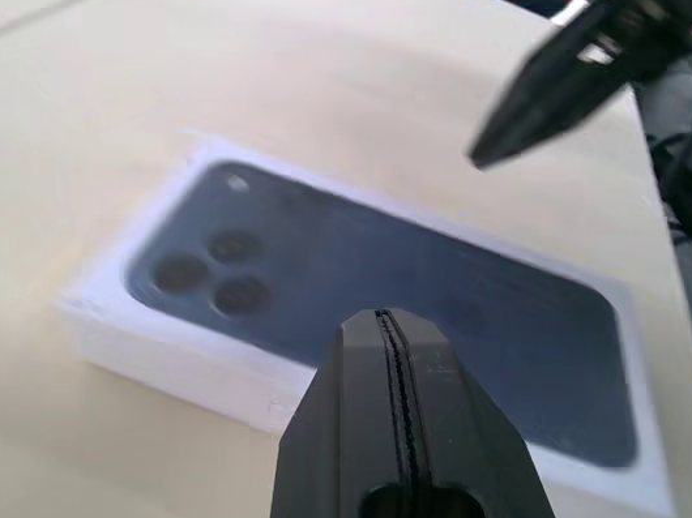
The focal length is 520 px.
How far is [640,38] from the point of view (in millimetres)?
178

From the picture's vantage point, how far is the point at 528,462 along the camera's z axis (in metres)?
0.064

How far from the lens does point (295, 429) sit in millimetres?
70

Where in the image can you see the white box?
(242, 385)

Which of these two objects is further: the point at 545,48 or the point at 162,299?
the point at 545,48

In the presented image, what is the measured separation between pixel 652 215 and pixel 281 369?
299 mm

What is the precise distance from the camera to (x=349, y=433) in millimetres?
62

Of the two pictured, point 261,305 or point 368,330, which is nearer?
point 368,330

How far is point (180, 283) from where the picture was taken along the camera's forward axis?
0.148 m

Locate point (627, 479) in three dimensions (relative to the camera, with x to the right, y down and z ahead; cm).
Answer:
(7.7, 6.1, 13.9)

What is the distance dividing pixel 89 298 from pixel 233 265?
0.041m

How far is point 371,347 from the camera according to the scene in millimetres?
77

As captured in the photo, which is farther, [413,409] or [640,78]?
[640,78]

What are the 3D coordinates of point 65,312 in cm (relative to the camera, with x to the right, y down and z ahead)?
(-7.8, 1.5, 14.0)

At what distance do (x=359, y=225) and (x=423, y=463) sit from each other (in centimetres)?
13.1

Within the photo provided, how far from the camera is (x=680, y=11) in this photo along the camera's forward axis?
16.7 centimetres

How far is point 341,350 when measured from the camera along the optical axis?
0.077 metres
